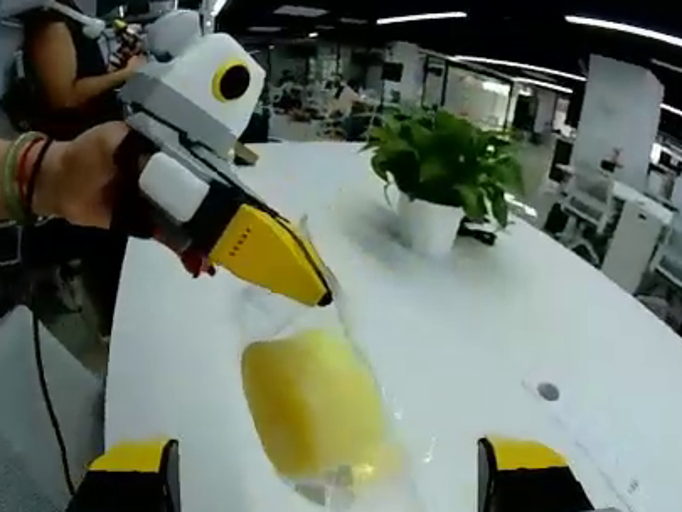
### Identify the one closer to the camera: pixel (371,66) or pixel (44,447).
Pixel (44,447).

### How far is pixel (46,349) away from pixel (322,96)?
6406 mm.

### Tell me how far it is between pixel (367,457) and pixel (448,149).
634 mm.

